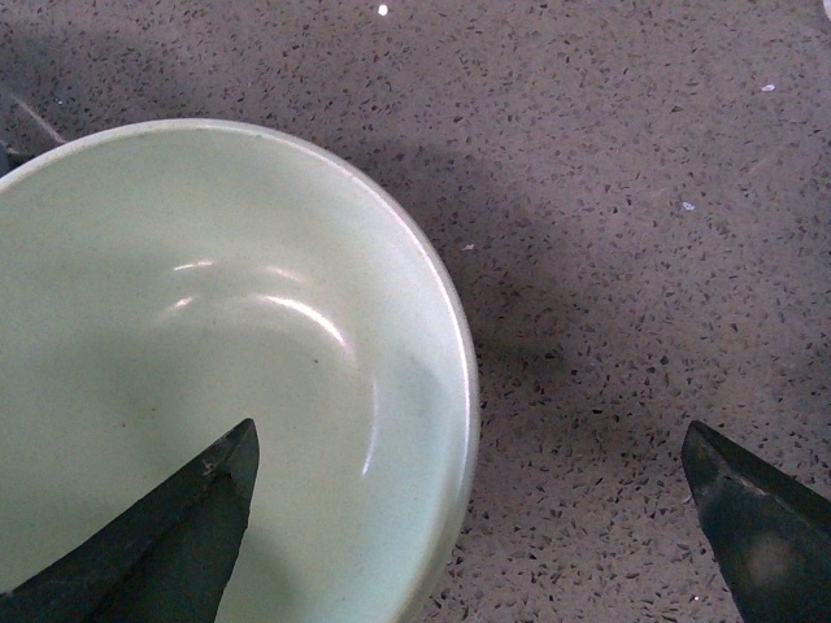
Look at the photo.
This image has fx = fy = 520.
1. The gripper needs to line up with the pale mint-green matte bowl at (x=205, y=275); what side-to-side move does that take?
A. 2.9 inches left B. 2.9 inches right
A. 2.9 inches left
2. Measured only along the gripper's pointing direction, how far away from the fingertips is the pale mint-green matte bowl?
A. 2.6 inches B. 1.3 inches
A. 2.6 inches
